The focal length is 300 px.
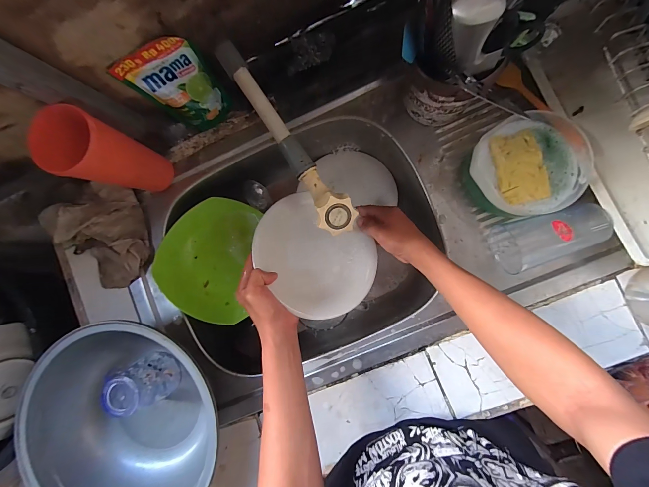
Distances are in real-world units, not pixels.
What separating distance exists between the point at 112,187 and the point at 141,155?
89mm

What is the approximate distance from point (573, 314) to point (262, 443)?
1.564ft

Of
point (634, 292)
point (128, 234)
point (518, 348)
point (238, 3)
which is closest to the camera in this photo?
point (518, 348)

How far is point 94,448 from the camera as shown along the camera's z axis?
491 mm

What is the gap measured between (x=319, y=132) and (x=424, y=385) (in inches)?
19.06

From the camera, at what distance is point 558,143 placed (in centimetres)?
43.6

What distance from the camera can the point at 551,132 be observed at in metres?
0.437

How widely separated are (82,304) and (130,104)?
0.375 metres

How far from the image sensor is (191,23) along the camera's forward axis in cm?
39.0

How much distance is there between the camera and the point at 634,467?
0.202 m

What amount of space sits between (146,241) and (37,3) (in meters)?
0.342

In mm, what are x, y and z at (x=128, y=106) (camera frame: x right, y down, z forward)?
(-311, -218, 474)

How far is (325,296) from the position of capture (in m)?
0.463

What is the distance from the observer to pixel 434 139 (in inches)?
19.80

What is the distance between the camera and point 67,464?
466 millimetres

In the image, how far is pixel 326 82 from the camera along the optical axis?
0.509 m

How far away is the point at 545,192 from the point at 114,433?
0.788 meters

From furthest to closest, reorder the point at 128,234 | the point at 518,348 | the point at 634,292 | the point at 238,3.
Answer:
the point at 128,234 > the point at 634,292 > the point at 238,3 > the point at 518,348

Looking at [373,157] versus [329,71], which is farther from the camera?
[373,157]

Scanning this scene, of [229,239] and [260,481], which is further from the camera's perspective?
[229,239]

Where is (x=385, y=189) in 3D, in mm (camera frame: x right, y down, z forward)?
(120, -107, 589)

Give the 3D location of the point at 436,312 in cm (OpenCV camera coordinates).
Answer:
(18.0, 11.1, 47.8)

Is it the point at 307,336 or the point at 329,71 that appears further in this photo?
the point at 307,336
